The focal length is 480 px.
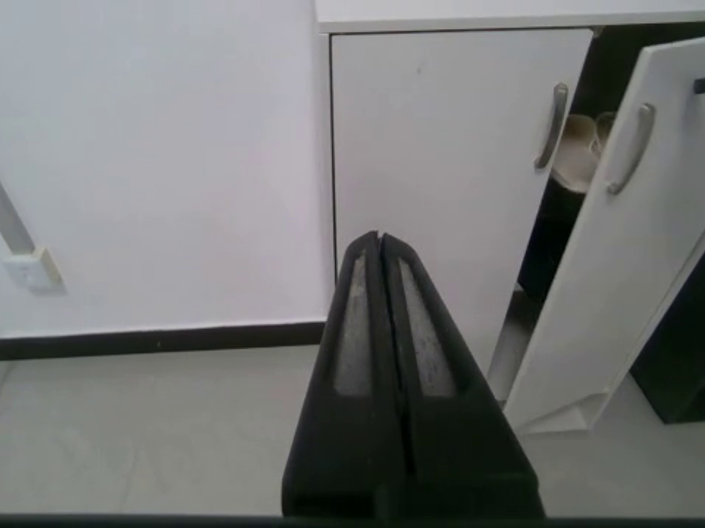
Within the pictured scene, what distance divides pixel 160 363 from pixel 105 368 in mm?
127

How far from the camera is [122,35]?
27.62 inches

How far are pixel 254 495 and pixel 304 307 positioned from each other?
39.5 centimetres

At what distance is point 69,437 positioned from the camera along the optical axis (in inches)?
38.58

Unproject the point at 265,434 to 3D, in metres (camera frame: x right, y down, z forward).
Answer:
(-0.181, 0.353, 0.990)

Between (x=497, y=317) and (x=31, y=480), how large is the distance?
933 mm

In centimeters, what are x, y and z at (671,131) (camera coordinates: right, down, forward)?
(34.0, -14.2, 52.2)

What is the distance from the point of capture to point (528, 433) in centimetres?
98.8

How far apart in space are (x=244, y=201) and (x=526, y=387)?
588 mm

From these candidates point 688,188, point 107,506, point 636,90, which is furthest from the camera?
point 107,506

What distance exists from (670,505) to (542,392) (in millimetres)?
379

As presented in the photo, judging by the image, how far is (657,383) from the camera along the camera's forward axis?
1015 mm

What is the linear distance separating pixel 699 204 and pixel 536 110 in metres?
0.283

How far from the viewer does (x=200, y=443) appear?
975mm

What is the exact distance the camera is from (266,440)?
0.982 metres

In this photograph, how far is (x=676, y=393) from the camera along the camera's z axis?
964mm

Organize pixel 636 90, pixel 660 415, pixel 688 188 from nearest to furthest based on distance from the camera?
pixel 636 90, pixel 688 188, pixel 660 415

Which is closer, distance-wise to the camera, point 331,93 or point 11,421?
point 331,93

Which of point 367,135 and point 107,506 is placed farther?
point 107,506

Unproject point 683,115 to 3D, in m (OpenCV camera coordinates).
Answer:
(0.347, -0.156, 0.514)

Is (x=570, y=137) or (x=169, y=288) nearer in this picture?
(x=570, y=137)

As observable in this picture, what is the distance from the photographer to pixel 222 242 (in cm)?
95.2

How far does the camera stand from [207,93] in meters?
0.765
